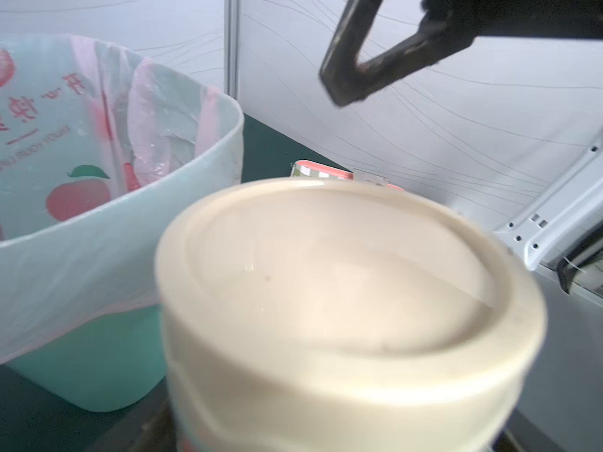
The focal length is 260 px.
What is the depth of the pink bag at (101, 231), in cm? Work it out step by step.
Real span ≈ 32.7 cm
Edges: (101, 41), (101, 410)
Apparent span = 410 - 41 = 369 px
Distance = focal length × real span / apparent span = 260 × 32.7 / 369 = 23.0 cm
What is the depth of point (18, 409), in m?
0.243
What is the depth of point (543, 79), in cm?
47.8
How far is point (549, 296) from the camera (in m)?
0.553
